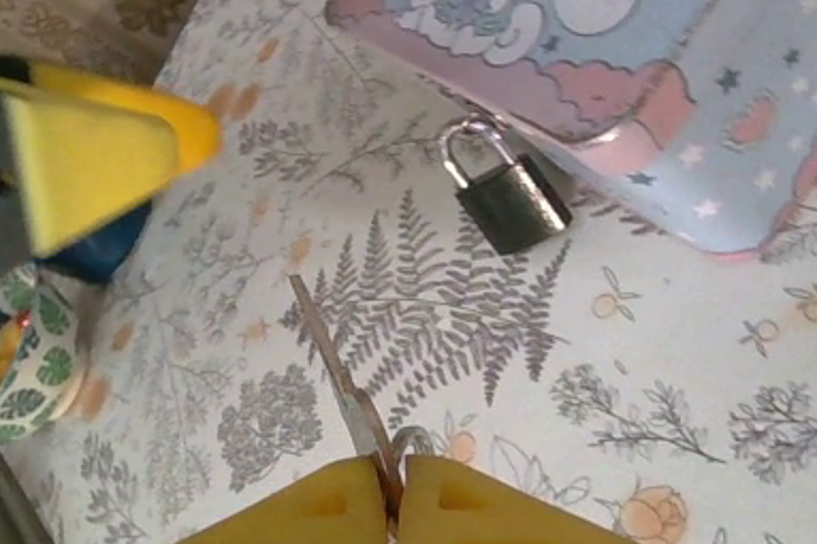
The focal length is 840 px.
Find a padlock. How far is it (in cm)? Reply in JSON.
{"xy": [513, 197], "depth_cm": 28.0}
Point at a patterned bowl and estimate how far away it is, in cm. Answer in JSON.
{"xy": [13, 361], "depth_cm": 46.6}
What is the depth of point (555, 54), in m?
0.214
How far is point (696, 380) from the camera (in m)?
0.226
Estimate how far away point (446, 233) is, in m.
0.331
